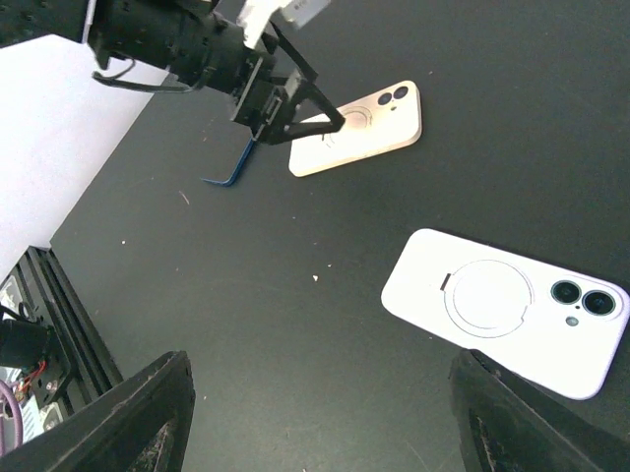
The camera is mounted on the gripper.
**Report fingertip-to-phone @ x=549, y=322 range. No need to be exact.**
About 213 mm.

